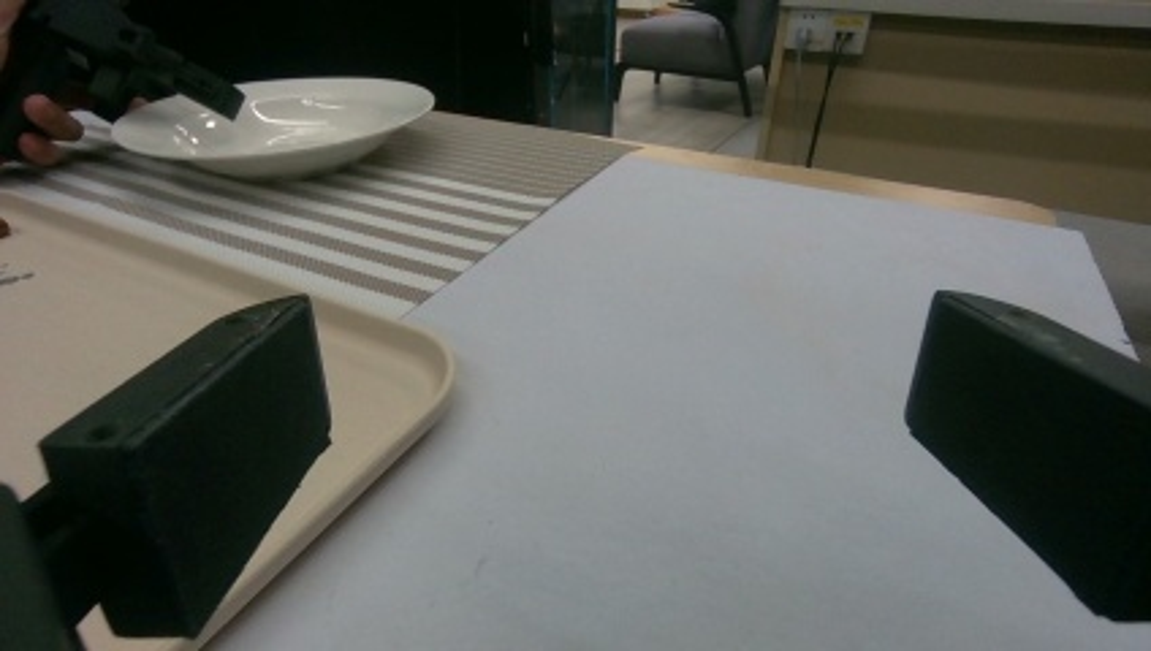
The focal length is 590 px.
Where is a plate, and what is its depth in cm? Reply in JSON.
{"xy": [286, 123], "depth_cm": 48.3}
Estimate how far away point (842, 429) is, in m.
0.202
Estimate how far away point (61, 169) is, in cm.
42.1
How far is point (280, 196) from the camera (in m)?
0.380
